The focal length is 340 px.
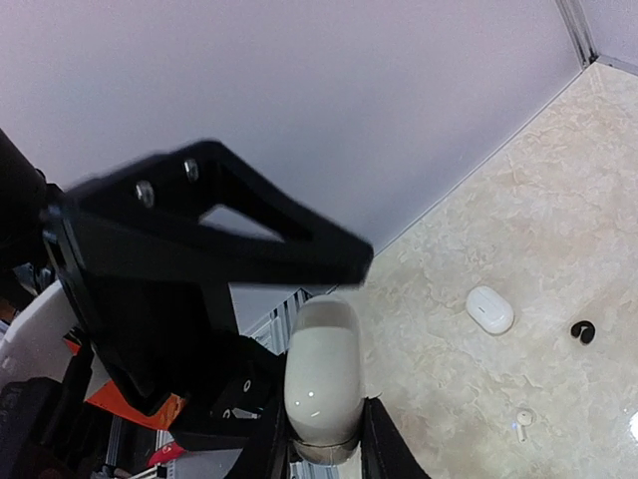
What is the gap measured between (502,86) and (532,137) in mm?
105

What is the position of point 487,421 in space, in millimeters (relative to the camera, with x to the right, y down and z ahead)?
(174, 191, 289)

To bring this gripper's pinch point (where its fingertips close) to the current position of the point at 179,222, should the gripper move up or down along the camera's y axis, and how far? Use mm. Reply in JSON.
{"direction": "up", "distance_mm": 57}

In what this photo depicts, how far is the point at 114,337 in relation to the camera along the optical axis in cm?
10.6

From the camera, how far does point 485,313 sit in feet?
1.12

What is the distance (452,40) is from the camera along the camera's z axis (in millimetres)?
419

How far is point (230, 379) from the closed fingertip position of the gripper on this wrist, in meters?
0.07

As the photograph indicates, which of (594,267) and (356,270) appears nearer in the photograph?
(356,270)

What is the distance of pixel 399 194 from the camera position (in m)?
0.56

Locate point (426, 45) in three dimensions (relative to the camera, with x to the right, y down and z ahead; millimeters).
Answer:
(152, -276, 420)

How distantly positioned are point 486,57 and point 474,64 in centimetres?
2.8

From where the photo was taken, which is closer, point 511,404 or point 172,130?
point 511,404

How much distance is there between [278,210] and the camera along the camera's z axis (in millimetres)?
103

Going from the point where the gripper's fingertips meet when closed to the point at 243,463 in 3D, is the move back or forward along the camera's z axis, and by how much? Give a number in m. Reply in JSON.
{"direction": "back", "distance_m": 0.033}

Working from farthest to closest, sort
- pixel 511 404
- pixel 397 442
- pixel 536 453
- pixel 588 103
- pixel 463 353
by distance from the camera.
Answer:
pixel 588 103 > pixel 463 353 > pixel 511 404 > pixel 536 453 > pixel 397 442

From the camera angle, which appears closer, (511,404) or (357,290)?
(511,404)

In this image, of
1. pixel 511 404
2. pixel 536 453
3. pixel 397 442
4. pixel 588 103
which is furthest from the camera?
pixel 588 103

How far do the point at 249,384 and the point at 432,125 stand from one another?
18.60 inches

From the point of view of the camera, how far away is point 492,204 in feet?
1.44

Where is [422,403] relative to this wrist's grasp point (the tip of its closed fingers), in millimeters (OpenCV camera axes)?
(118, 142, 263)

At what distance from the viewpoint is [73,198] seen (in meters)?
0.08

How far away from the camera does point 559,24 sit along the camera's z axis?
16.25 inches

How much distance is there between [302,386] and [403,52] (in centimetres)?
46.9

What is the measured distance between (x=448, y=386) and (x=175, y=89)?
1.648 feet

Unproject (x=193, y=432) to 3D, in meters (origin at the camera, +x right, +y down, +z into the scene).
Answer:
(-0.053, 0.081, 0.119)

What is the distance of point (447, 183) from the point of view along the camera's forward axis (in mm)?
561

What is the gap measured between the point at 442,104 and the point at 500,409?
428mm
